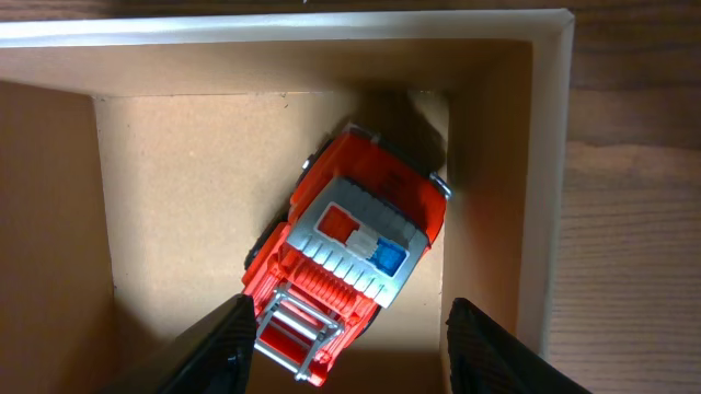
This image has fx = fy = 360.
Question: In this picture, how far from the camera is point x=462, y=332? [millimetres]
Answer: 82

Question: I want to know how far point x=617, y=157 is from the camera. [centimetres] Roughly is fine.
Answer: 17

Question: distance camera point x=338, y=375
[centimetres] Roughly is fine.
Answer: 19

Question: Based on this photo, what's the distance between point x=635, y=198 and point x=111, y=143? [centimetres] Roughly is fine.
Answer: 27

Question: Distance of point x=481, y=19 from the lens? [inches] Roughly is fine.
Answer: 3

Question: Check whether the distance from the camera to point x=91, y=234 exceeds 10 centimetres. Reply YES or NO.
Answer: YES

